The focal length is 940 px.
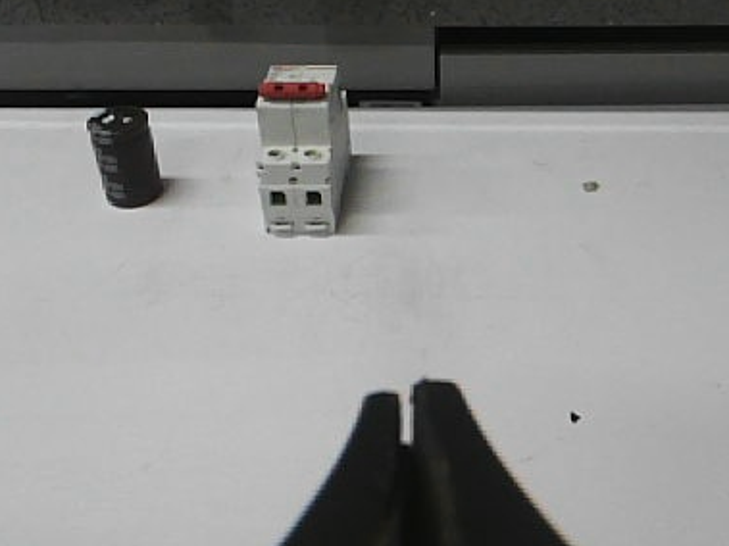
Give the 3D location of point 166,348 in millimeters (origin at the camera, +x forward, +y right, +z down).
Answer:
(410, -84, 32)

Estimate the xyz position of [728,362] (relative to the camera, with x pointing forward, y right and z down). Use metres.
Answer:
(0.381, 0.146, 0.036)

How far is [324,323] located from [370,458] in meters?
0.321

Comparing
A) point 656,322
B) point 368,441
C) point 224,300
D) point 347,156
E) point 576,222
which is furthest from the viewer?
point 347,156

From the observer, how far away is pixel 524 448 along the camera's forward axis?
352mm

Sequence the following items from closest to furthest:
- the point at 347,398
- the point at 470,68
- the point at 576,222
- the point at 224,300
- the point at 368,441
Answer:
the point at 368,441
the point at 347,398
the point at 224,300
the point at 576,222
the point at 470,68

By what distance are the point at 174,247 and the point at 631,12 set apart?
0.277 meters

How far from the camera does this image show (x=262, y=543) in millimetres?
327

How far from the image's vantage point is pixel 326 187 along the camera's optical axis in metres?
0.452

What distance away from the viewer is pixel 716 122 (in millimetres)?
537

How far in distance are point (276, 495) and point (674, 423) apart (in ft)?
0.489

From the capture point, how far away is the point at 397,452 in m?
0.097

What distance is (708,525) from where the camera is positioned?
32.0 centimetres

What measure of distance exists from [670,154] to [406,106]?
0.160m

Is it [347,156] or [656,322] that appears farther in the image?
[347,156]

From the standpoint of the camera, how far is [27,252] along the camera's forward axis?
18.64 inches

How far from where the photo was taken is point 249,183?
1.680ft

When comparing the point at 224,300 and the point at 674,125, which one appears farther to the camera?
the point at 674,125

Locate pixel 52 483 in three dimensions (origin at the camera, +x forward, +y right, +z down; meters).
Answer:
(0.356, -0.112, 0.075)

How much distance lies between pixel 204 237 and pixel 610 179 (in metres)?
0.213

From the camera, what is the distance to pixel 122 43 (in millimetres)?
576

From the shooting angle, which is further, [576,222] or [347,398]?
[576,222]

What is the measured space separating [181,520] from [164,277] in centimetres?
14.3
